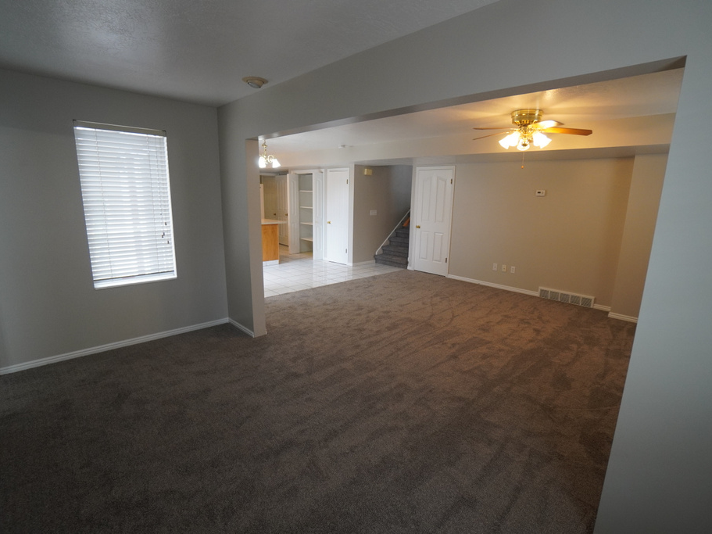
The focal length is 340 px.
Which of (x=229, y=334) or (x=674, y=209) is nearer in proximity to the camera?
(x=674, y=209)

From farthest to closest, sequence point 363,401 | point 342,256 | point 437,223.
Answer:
point 342,256
point 437,223
point 363,401

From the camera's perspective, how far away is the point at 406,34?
1.92 metres

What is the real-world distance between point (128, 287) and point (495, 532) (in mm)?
3734

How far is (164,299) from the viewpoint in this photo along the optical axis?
3.80 meters

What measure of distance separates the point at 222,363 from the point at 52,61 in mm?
2681

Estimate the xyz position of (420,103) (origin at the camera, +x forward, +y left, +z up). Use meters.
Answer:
(1.90, -0.37, 0.93)

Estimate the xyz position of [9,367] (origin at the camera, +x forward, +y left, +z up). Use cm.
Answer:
(308, 301, -88)

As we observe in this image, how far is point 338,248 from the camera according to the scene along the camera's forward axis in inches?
321

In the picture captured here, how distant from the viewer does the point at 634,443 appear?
1.35 m

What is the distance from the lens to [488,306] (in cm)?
497

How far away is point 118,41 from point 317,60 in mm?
1223

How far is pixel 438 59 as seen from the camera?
70.4 inches

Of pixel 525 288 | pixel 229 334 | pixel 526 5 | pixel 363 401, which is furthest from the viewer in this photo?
pixel 525 288

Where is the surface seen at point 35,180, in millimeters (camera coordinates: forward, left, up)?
(2983, 2711, 730)

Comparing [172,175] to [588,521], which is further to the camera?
[172,175]

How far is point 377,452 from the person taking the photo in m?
2.13

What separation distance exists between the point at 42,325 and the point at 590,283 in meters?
6.66

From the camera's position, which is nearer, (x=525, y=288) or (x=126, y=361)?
(x=126, y=361)

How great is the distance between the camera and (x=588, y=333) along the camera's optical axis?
400cm

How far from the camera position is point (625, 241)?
14.5 ft

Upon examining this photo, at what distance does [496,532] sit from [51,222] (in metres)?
4.04

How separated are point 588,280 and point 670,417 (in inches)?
174
